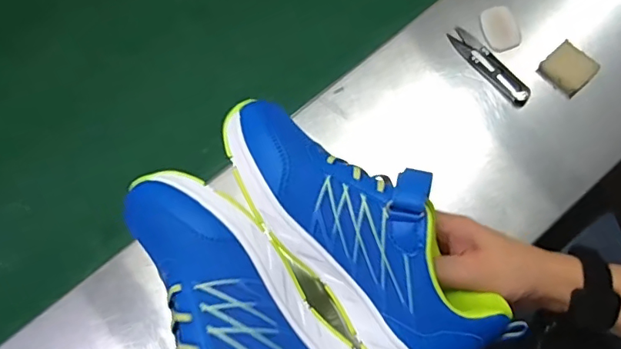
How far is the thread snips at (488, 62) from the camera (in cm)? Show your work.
Edge pixels: (452, 31), (526, 102)
Actual span ~ 10.1 cm
Span in pixels = sqrt((526 - 452)**2 + (102 - 31)**2) = 103 px
Focal length ~ 510 px
Distance = focal length * actual span / span in pixels = 510 * 10.1 / 103 = 50.0 cm
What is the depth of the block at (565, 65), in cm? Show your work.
Edge pixels: (551, 52), (587, 84)
Actual span ~ 4.7 cm
Span in pixels = sqrt((587 - 551)**2 + (84 - 52)**2) = 48 px
Distance = focal length * actual span / span in pixels = 510 * 4.7 / 48 = 49.9 cm
